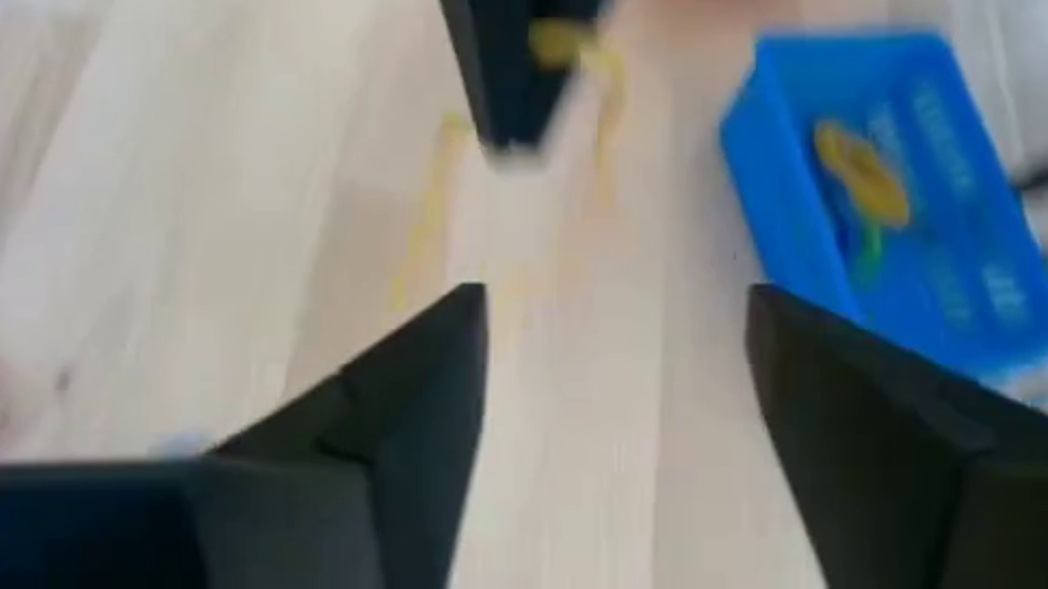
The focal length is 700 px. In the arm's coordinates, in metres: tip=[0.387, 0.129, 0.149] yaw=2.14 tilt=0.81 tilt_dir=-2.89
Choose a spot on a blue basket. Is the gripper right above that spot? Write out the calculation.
Blue basket: at (955, 297)
Going straight down, the gripper lands at: (447, 414)
Error right in the image ~ 0.238 m
Error up in the image ~ 0.060 m
Image right, in the arm's axes = (cos(yaw), sin(yaw)) = (cos(2.14), sin(2.14)) = (-0.539, 0.842)
Image up, in the arm's axes = (-sin(yaw), cos(yaw)) = (-0.842, -0.539)
Move = error right * image right + error up * image up = 0.238 * (-0.539, 0.842) + 0.060 * (-0.842, -0.539) = (-0.179, 0.168) m
Target = tip + move = (0.387, 0.129) + (-0.179, 0.168) = (0.208, 0.297) m
Length of the move = sqrt((-0.179)**2 + 0.168**2) = 0.245 m
Lined up (within 0.02 m)? 0.245 >= 0.02, so no
